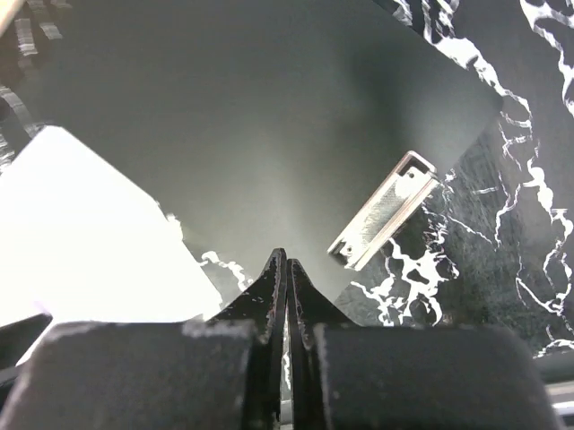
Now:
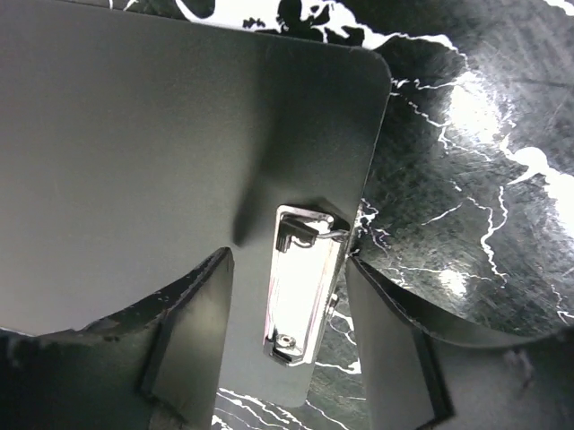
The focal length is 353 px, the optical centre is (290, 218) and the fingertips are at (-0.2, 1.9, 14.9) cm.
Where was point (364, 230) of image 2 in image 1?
[442, 185]
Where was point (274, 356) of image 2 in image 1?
[337, 257]
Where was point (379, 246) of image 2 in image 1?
[444, 198]
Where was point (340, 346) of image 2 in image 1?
[374, 269]
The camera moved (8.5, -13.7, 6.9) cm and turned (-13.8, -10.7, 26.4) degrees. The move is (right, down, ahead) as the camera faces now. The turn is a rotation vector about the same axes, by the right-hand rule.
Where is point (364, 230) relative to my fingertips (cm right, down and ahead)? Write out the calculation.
In image 1: (442, 185)
Lens distortion: small
Corrected for the turn = (442, 185) rotated by (13.8, 10.7, -26.4) degrees = (483, -6)
Shift in y = -6 - 230 = -236 px
Pixels from centre = -6 - 218 = -224 px
Depth = (focal length * move down - pixels from centre * move ahead) / shift = (353 * (-13.7) - (-224) * 6.9) / (-236) = (-4836.1 - (-1545.6)) / (-236) = -3290.5 / (-236) = 13.9 cm
Right of the camera = (x - centre x) * depth / focal length = (364 - 290) * 13.9 / 353 = 2.9 cm
Down from the camera = (y - centre y) * depth / focal length = (230 - 218) * 13.9 / 353 = 0.5 cm
From the fingertips = (right, down, depth) - fingertips = (2.9, 0.5, 13.9) - (-0.2, 1.9, 14.9) = (3.1, -1.4, -1.0) cm
Between the fingers? maybe
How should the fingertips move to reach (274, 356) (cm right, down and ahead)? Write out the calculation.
In image 1: (337, 257)
Lens distortion: small
Corrected for the turn = (337, 257) rotated by (13.8, 10.7, -26.4) degrees = (399, 132)
Shift in y = 132 - 356 = -224 px
Pixels from centre = 132 - 218 = -86 px
Depth = (focal length * move down - pixels from centre * move ahead) / shift = (353 * (-13.7) - (-86) * 6.9) / (-224) = (-4836.1 - (-593.4)) / (-224) = -4242.7 / (-224) = 18.9 cm
Right of the camera = (x - centre x) * depth / focal length = (274 - 290) * 18.9 / 353 = -0.9 cm
Down from the camera = (y - centre y) * depth / focal length = (356 - 218) * 18.9 / 353 = 7.4 cm
From the fingertips = (right, down, depth) - fingertips = (-0.9, 7.4, 18.9) - (-0.2, 1.9, 14.9) = (-0.7, 5.5, 4.0) cm
Between the fingers? no
